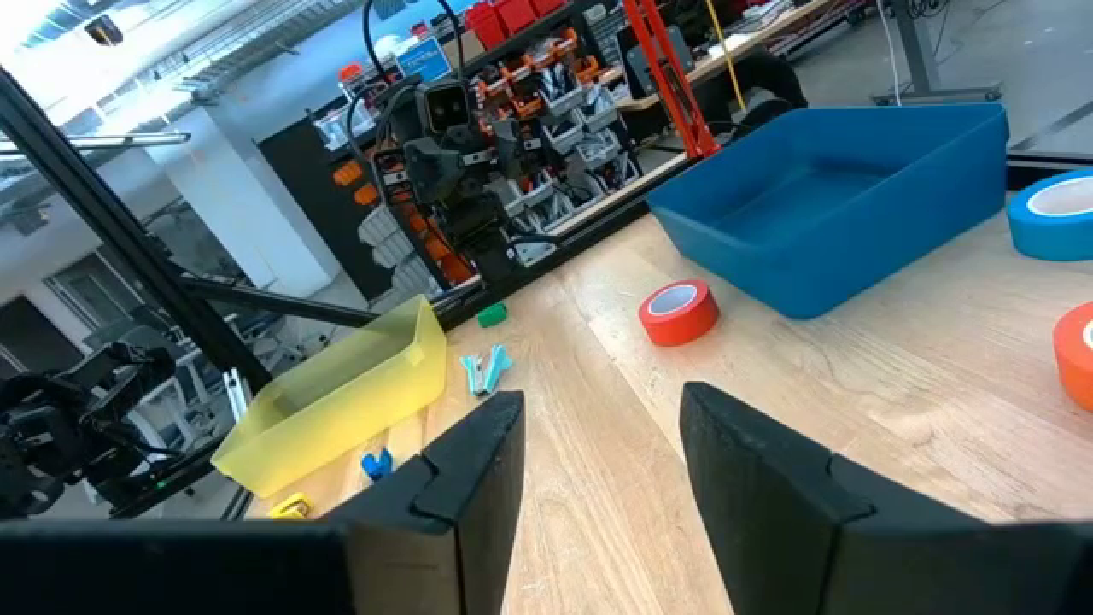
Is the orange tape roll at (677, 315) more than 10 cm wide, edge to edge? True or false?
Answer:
False
